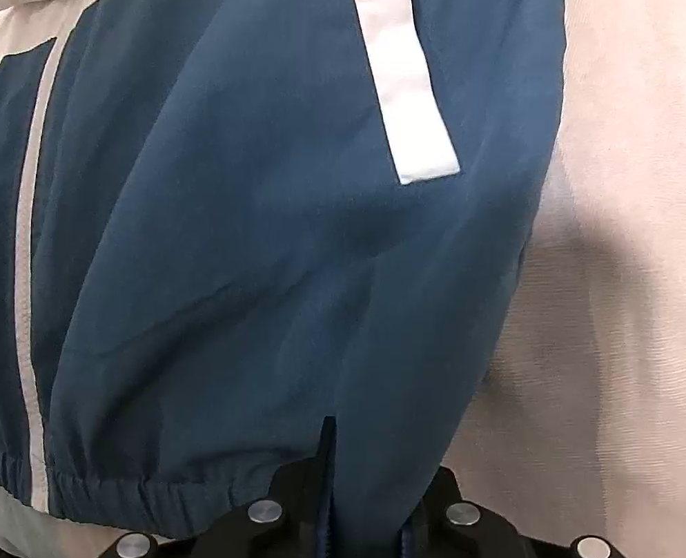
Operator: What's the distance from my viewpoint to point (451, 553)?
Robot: 62mm
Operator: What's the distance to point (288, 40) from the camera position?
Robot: 105mm
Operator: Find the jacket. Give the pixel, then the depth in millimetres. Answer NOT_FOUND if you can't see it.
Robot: (218, 187), 115mm
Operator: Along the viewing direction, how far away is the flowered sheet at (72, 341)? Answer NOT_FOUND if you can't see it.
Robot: NOT_FOUND
